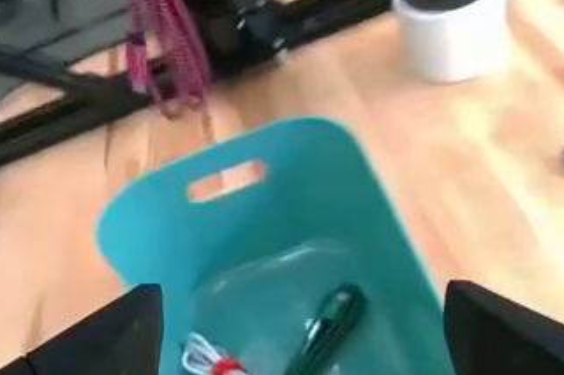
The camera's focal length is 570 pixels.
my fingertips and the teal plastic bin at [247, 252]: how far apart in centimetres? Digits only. 35.1
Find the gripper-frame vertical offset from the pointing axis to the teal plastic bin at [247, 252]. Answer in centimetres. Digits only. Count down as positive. 14.0
